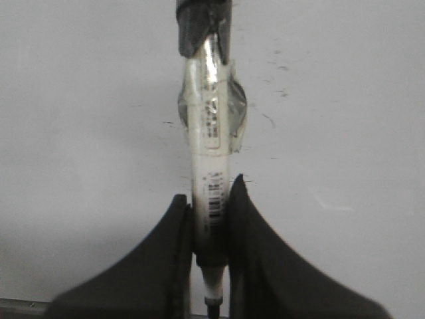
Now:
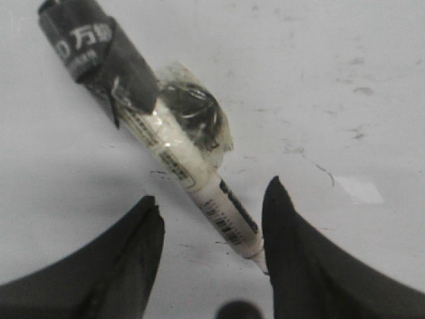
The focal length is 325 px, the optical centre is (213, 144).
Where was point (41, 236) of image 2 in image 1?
[83, 175]
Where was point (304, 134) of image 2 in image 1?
[255, 94]
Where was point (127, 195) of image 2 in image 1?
[147, 140]
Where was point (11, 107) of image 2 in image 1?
[80, 79]
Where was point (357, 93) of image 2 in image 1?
[282, 68]
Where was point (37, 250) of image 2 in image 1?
[78, 188]
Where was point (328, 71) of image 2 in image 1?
[265, 56]
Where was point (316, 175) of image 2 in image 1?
[264, 121]
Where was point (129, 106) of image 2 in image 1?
moved
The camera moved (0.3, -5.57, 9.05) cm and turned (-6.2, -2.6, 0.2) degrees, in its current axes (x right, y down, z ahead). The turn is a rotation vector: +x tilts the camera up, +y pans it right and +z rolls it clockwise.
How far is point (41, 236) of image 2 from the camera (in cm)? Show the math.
Same point in image 1: (83, 175)
Lens distortion: small
Corrected for the turn = (83, 175) rotated by (6.2, 2.6, -0.2) degrees = (100, 140)
Parallax in y = 140 - 236 = -96 px
Pixels from centre = 140 - 144 = -4 px
Depth = (focal length * move down - pixels from centre * move ahead) / parallax = (325 * (-5.57) - (-4) * 9.05) / (-96) = (-1810.25 - (-36.2)) / (-96) = -1774.05 / (-96) = 18.5 cm
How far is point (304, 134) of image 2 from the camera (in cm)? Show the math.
Same point in image 1: (255, 94)
Lens distortion: small
Corrected for the turn = (255, 94) rotated by (6.2, 2.6, -0.2) degrees = (271, 57)
Parallax in y = 57 - 134 = -77 px
Pixels from centre = 57 - 144 = -87 px
Depth = (focal length * move down - pixels from centre * move ahead) / parallax = (325 * (-5.57) - (-87) * 9.05) / (-77) = (-1810.25 - (-787.35)) / (-77) = -1022.9 / (-77) = 13.3 cm
